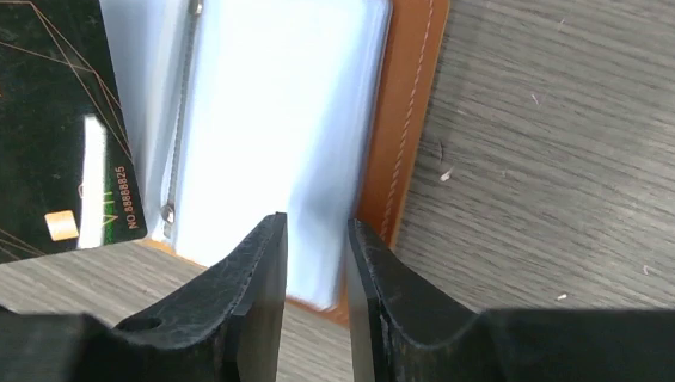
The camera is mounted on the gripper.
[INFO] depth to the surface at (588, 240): 150 mm
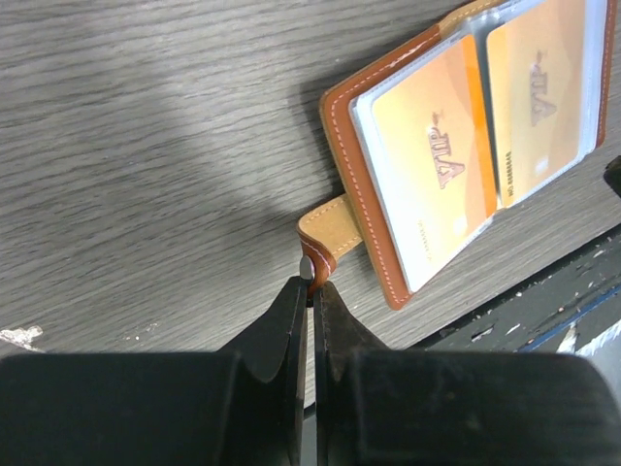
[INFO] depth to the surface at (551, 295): 294 mm
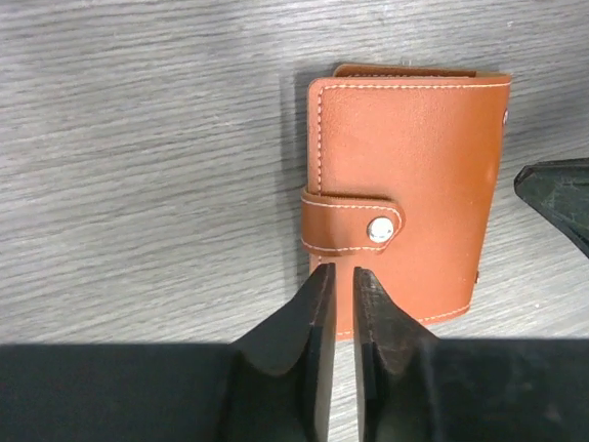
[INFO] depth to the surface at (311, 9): 142 mm
